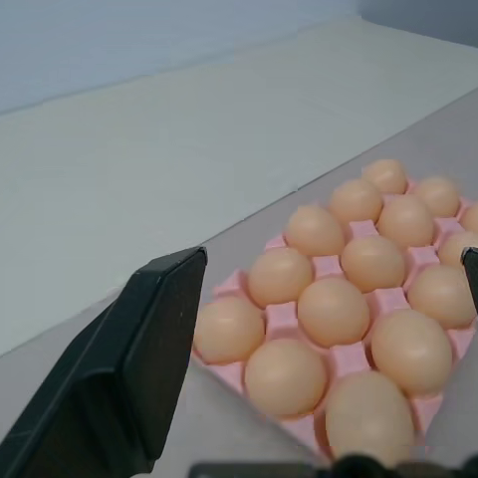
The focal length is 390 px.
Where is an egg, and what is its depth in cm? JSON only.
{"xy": [285, 373], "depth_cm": 17.8}
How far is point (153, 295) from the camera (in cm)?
7.2
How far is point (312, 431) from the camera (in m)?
0.171
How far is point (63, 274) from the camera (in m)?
0.278
